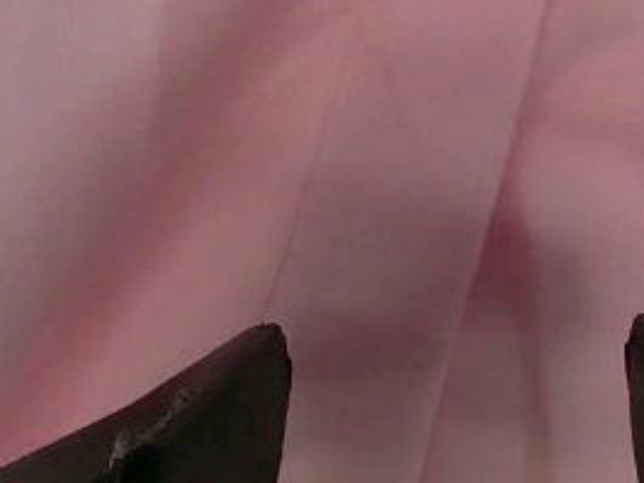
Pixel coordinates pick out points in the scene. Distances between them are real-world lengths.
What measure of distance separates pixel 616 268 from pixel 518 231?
0.02 m

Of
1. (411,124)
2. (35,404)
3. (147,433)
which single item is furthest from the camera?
(35,404)

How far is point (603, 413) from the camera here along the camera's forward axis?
0.17 m

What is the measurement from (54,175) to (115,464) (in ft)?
0.27

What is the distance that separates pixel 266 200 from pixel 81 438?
0.07 m

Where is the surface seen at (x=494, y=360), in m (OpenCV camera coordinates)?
(0.031, 0.021, 0.168)

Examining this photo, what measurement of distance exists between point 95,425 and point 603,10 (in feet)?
0.30

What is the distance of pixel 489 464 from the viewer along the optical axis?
176 millimetres

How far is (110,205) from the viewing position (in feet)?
0.54

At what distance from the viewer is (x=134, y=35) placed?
6.16 inches

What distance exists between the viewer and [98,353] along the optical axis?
0.17 metres

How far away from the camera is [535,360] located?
16.7cm

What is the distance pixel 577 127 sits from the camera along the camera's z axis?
14.9cm

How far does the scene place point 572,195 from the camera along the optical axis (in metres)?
0.15

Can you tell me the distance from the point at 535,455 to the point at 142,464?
9.9 centimetres

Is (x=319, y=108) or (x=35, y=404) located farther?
(x=35, y=404)

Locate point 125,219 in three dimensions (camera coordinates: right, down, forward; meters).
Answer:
(-0.031, -0.004, 0.165)

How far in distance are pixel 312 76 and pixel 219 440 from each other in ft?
0.20

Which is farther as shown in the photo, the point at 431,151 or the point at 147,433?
the point at 431,151

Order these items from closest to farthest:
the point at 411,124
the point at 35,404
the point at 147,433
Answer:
1. the point at 147,433
2. the point at 411,124
3. the point at 35,404

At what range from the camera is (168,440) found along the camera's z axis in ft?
0.33

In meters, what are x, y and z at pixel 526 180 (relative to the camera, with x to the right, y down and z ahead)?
(0.033, -0.010, 0.153)
